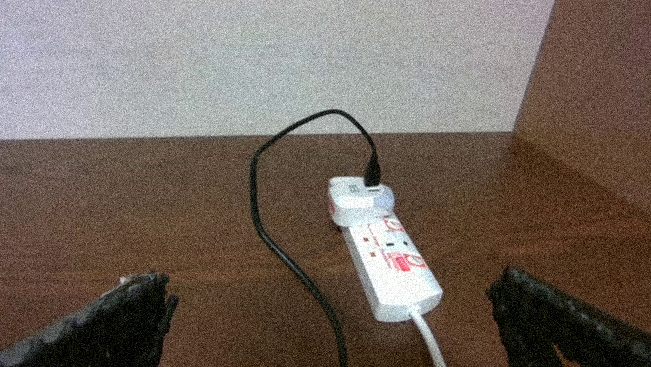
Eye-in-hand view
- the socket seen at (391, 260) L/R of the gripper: right
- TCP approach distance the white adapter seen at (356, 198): 23.7 cm
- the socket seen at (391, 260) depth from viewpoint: 31.2 cm
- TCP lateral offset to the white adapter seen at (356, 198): right by 3.4 cm
